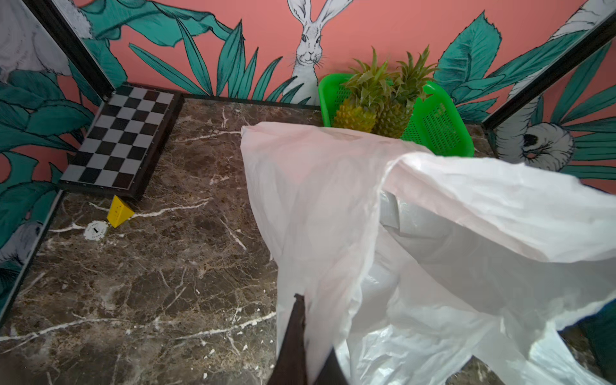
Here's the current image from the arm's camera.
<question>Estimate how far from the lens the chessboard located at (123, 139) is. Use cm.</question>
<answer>47.5</answer>
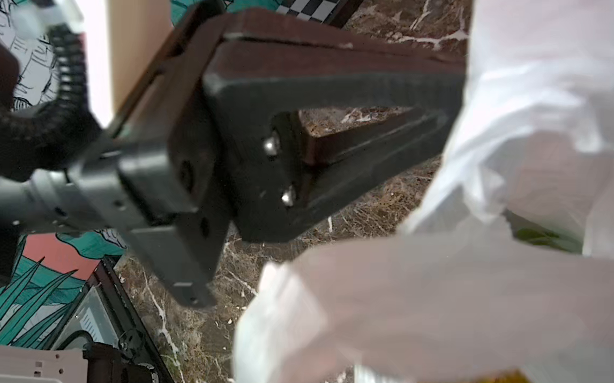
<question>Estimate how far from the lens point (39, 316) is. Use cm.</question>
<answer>66.2</answer>
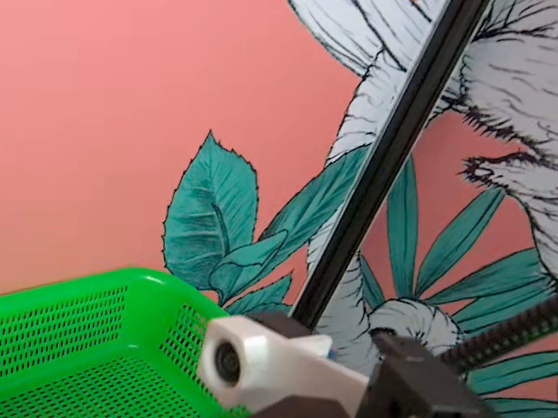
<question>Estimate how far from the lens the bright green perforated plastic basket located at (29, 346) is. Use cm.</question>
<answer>57.1</answer>
